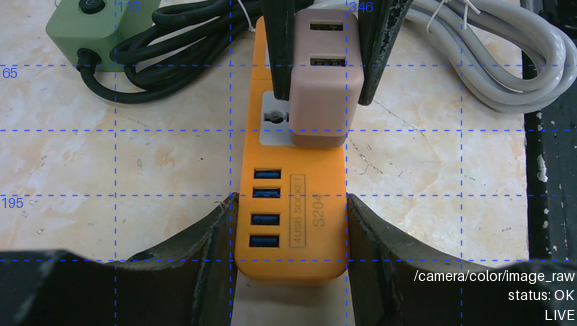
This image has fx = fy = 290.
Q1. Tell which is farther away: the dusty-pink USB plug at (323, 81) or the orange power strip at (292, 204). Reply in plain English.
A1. The orange power strip lies farther out.

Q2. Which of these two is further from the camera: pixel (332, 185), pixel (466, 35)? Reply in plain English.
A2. Pixel (466, 35) is further away.

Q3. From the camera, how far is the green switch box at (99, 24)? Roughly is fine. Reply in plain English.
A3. Estimated at 18 centimeters.

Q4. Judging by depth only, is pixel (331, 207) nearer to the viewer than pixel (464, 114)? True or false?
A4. true

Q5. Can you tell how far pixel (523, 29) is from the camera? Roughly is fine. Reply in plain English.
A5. Depth: 17 centimeters.

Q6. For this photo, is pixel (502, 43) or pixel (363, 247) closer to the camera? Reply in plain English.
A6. Pixel (363, 247) is nearer.

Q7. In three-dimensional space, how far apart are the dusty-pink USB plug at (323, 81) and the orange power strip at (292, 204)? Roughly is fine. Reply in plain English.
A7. Just about 6 centimeters.

